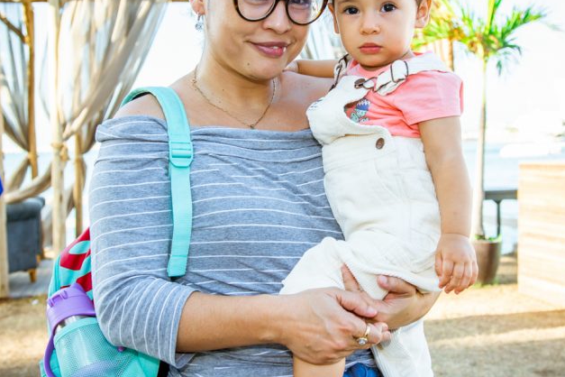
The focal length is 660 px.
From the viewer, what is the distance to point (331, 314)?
1.13m

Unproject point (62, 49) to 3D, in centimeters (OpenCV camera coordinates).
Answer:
(-239, -152, 723)

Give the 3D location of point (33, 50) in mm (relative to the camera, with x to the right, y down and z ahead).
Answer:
(-3659, -2044, 9804)

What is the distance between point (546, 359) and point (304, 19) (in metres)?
3.92

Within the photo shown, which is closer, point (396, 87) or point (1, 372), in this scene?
point (396, 87)

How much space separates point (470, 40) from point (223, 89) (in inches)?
241

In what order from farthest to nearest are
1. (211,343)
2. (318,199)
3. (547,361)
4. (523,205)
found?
(523,205)
(547,361)
(318,199)
(211,343)

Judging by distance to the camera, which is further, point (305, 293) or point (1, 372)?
point (1, 372)

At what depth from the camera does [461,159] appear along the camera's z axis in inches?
51.5

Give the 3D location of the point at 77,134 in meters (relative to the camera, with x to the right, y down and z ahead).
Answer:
(-2.42, -0.64, 7.89)

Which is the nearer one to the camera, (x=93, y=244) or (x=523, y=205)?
(x=93, y=244)

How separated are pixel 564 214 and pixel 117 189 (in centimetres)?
543

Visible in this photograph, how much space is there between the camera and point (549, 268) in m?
5.99

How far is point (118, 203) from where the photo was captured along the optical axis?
1.18 metres

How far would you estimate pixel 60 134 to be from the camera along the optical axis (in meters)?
7.28

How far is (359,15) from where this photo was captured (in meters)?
1.49

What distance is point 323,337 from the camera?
1.13 meters

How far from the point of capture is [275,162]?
4.44ft

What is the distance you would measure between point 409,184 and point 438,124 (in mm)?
140

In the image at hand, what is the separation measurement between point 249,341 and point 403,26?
78 centimetres

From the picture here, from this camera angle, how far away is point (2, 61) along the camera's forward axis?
904cm

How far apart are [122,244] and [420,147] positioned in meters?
0.63

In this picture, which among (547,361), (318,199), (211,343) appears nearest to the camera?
(211,343)
